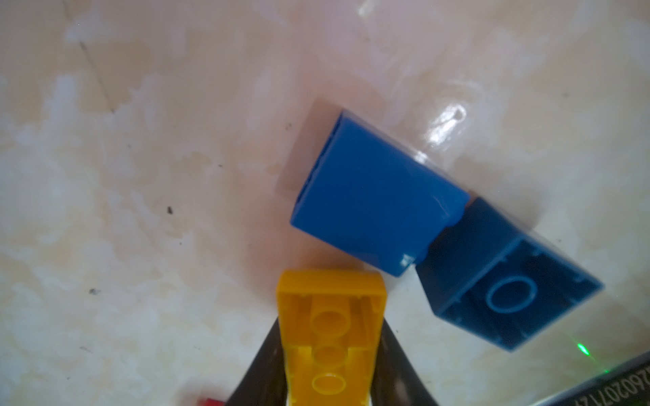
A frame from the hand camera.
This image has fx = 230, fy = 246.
Q: How wide is the blue block at (375, 203), for grasping purposes (centimeters)? Format: JSON
A: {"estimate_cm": 4.0}
Q: Estimate the distance from the camera to the yellow lego at (337, 308). Use centimeters. Format: JSON
A: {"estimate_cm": 7.1}
